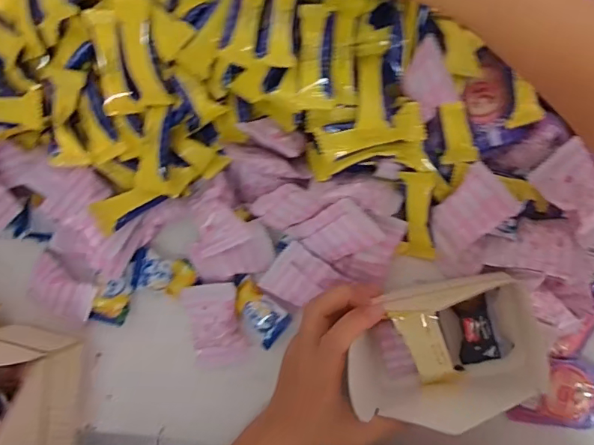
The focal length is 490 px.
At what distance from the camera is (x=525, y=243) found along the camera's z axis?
321 millimetres

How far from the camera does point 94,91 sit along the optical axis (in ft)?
1.147

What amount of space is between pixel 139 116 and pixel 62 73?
60mm

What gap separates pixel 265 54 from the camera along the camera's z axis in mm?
313

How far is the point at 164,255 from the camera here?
1.277 feet

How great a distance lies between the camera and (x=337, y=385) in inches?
11.91

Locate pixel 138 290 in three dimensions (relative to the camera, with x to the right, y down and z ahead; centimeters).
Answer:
(-12.1, 5.2, 39.4)

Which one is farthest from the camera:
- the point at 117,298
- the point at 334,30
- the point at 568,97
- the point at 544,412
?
the point at 117,298

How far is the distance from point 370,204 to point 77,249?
22.4 centimetres

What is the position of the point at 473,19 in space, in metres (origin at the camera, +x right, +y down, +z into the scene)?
(0.089, -0.102, 0.233)

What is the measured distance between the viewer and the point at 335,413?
1.025 feet

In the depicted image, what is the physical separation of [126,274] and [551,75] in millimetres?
325

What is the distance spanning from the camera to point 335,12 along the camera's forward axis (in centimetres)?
30.7

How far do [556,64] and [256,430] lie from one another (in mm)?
309

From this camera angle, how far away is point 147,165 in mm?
348

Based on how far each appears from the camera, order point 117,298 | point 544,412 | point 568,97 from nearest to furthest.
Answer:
point 568,97, point 544,412, point 117,298

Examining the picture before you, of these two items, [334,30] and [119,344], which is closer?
[334,30]

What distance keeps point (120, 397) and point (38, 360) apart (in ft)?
0.268

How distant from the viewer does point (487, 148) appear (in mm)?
322

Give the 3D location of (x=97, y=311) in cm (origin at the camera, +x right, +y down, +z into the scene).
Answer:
(-15.2, 6.8, 39.6)

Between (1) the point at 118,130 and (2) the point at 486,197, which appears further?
(1) the point at 118,130

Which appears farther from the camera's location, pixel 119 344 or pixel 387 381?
pixel 119 344

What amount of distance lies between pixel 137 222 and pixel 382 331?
200 mm
